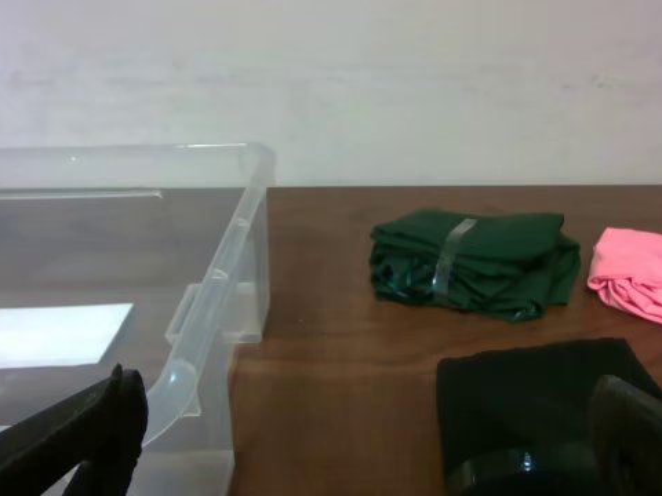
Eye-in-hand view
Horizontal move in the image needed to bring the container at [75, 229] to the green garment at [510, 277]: right.
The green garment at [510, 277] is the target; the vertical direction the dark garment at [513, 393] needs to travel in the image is up.
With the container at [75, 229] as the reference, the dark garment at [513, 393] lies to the right in the picture.
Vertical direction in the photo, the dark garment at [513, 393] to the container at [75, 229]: up.
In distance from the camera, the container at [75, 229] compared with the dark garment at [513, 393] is farther.
